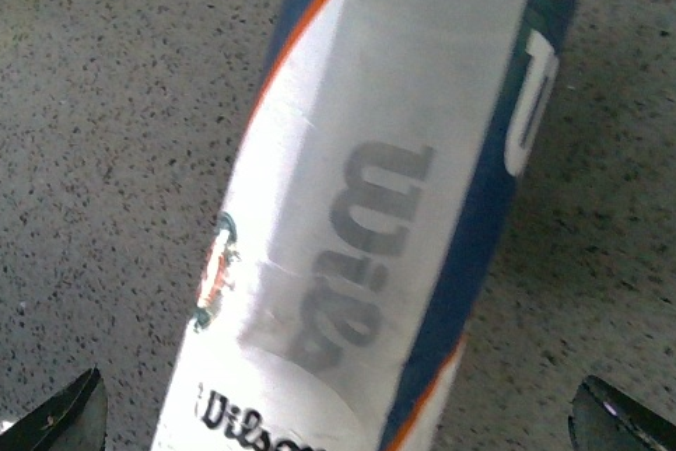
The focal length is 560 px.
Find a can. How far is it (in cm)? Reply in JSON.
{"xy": [410, 70], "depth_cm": 10.7}
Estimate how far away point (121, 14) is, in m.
0.224
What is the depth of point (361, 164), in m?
0.109
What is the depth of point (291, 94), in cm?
11.6
